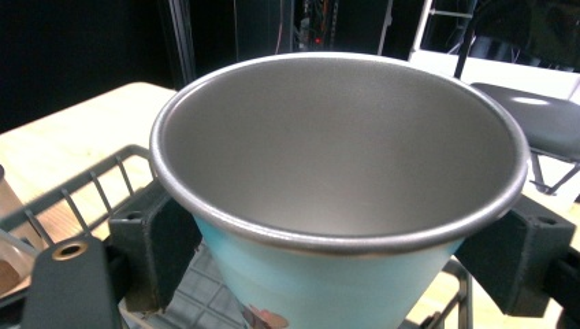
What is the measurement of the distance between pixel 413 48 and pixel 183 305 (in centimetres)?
165.5

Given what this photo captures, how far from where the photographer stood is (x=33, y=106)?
1029 mm

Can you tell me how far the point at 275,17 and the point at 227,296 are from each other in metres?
1.368

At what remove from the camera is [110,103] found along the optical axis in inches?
19.73

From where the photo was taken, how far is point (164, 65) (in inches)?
56.78

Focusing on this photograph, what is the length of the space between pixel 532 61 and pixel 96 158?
1.989 metres

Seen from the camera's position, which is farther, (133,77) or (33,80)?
(133,77)

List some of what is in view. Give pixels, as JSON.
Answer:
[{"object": "cup", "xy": [342, 191]}]

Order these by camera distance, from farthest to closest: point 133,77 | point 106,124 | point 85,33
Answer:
point 133,77, point 85,33, point 106,124

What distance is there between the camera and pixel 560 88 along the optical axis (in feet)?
4.342

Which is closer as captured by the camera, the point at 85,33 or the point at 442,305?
the point at 442,305

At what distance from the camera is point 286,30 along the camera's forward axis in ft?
4.574

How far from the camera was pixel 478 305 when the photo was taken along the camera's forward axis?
0.235 m

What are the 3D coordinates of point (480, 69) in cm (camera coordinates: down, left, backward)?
(-48.6, -97.2, -149.0)

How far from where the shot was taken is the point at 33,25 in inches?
37.56

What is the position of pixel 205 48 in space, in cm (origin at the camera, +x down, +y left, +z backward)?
(-57.9, 41.2, -147.0)

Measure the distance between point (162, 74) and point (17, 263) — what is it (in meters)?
1.385

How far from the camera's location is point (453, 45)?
5.409 ft
